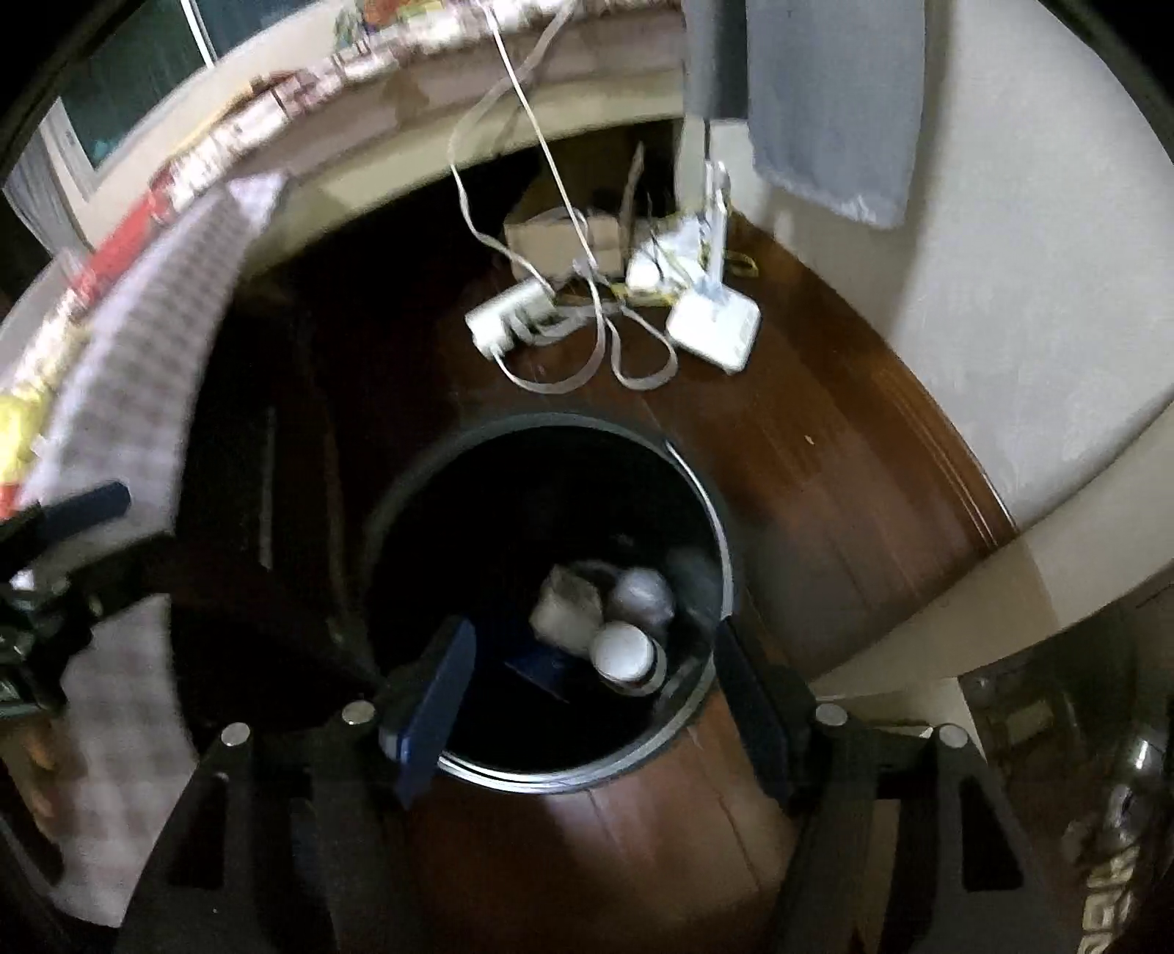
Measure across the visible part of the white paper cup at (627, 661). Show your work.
Physical size ≈ 5.4 cm
Endpoints: (609, 685), (648, 636)
Size in the image = √((648 - 609)² + (685 - 636)²) = 63 px
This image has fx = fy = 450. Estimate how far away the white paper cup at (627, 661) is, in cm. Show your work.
Depth = focal length × physical size / size in the image = 450 × 5.4 / 63 = 38.6 cm
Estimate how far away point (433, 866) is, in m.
0.374
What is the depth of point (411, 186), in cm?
50.4
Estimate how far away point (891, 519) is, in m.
0.475
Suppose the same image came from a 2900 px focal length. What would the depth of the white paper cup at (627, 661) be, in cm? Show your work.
Depth = focal length × physical size / size in the image = 2900 × 5.4 / 63 = 248.6 cm
